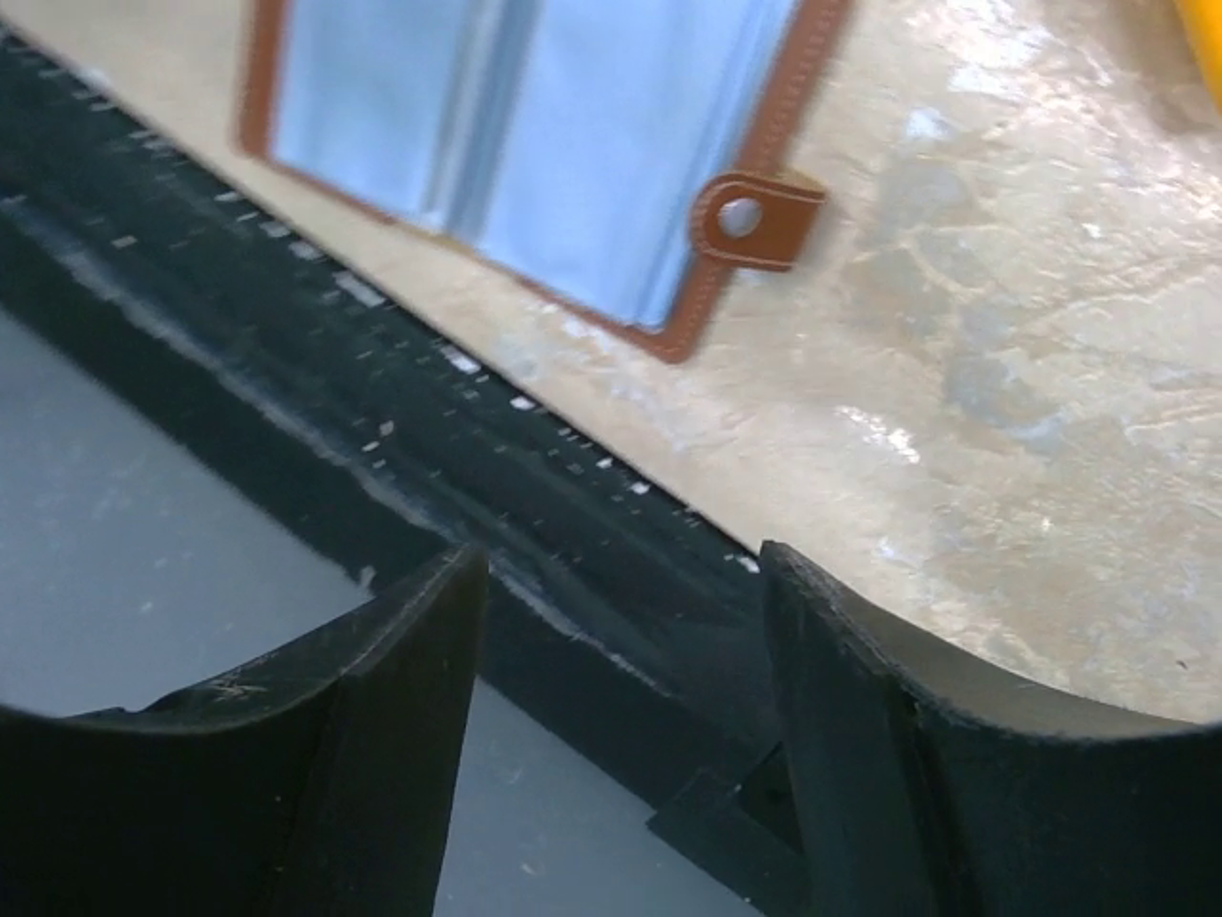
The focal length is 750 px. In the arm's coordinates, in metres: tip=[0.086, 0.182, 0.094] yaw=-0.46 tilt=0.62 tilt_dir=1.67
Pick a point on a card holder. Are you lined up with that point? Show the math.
Card holder: at (592, 144)
Going straight down, the gripper lands at: (726, 434)
Gap right in the picture ≈ -0.036 m
Gap up in the picture ≈ 0.080 m
Picture right, in the arm's axes = (cos(yaw), sin(yaw)) = (cos(-0.46), sin(-0.46)) = (0.896, -0.444)
Picture up, in the arm's axes = (-sin(yaw), cos(yaw)) = (0.444, 0.896)
Move = gap right × picture right + gap up × picture up = -0.036 × (0.896, -0.444) + 0.080 × (0.444, 0.896) = (0.003, 0.088) m
Goal = tip + move = (0.086, 0.182) + (0.003, 0.088) = (0.089, 0.270) m
Length of the move = √(0.003² + 0.088²) = 0.088 m
Lined up (within 0.02 m)? 0.088 ≥ 0.02, so no
